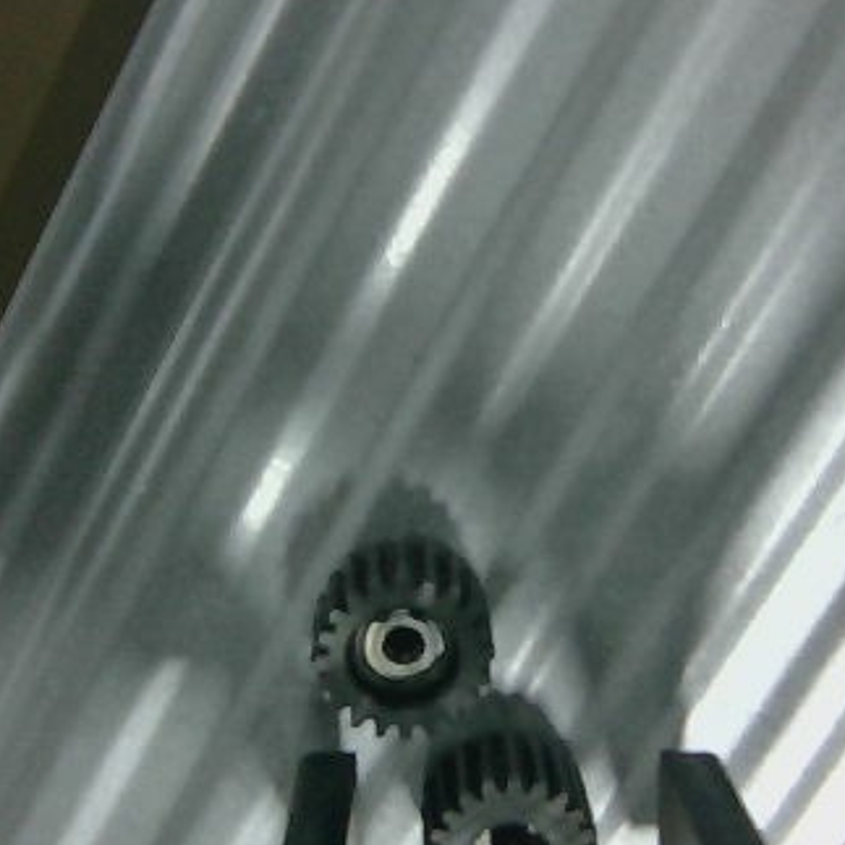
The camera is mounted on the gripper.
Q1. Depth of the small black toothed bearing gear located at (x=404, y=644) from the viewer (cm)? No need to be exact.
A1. approximately 14 centimetres

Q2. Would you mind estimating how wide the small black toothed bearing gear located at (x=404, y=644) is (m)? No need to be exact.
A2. approximately 0.02 metres

